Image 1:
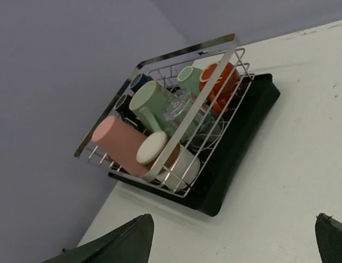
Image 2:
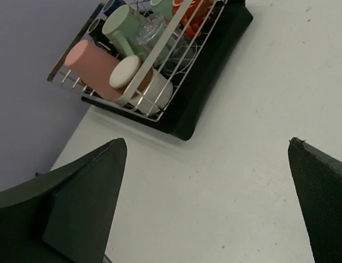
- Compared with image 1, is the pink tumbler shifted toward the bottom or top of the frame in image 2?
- Top
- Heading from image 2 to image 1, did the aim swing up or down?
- Up
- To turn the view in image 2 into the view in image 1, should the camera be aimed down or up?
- Up
